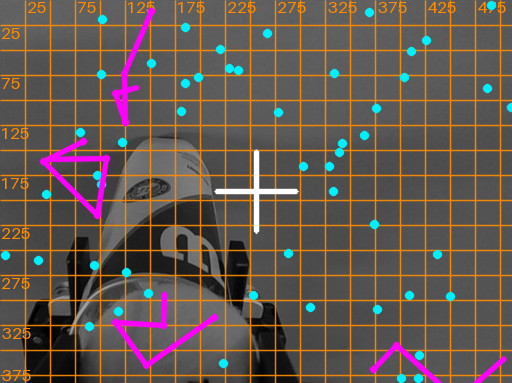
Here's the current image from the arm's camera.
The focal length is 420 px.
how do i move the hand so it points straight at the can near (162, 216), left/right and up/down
The move is 6 mm to the left and 45 mm up.
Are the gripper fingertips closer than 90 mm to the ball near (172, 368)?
yes
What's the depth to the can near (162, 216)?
That's 207 mm.
